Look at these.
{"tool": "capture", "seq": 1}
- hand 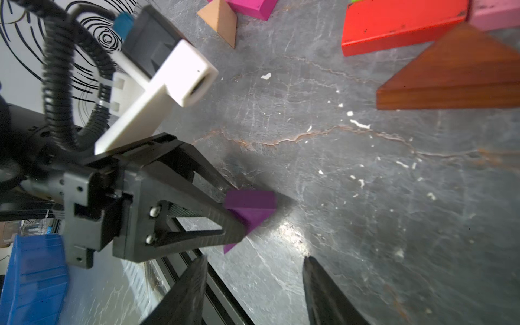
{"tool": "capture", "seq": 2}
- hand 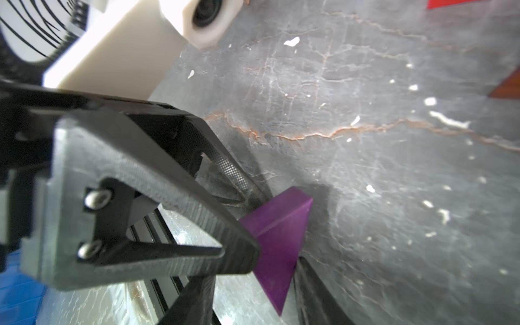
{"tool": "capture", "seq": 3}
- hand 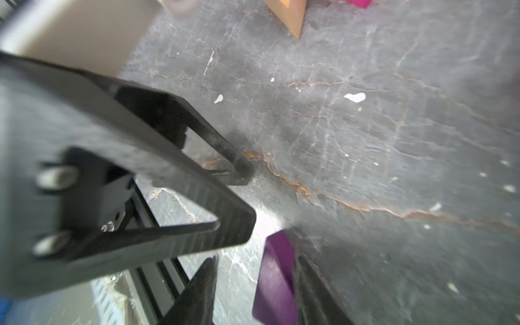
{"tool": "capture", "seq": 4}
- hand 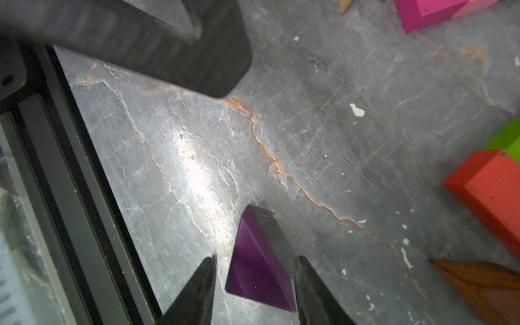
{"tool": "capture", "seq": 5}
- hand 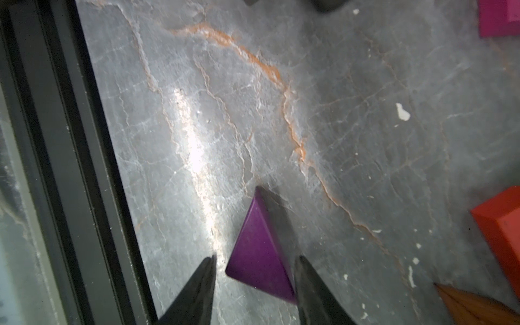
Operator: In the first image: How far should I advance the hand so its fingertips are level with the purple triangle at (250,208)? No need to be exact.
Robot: about 4 centimeters
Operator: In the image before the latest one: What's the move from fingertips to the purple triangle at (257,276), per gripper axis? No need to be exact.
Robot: right 0 centimeters, down 1 centimeter, forward 0 centimeters
